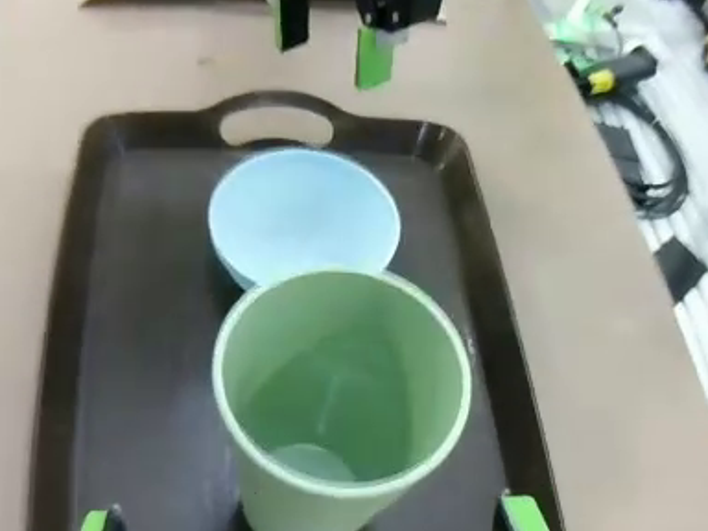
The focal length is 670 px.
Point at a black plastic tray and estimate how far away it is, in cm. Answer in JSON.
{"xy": [133, 436], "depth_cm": 36.0}
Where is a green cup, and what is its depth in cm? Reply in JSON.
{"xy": [342, 371], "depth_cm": 30.1}
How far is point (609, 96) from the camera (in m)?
0.855
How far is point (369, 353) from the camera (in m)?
0.281
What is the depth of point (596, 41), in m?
0.918
